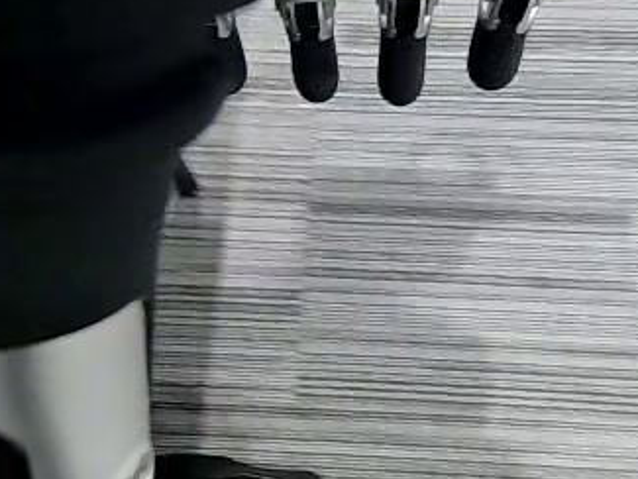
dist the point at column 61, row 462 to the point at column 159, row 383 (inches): 20.9
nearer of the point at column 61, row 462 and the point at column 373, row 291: point at column 61, row 462
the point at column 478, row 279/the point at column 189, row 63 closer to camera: point at column 189, row 63
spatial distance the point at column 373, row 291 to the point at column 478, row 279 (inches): 4.0
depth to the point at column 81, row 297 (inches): 2.6
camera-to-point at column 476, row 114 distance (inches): 25.1
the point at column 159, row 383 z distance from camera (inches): 23.1
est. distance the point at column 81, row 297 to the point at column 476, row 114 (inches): 24.3
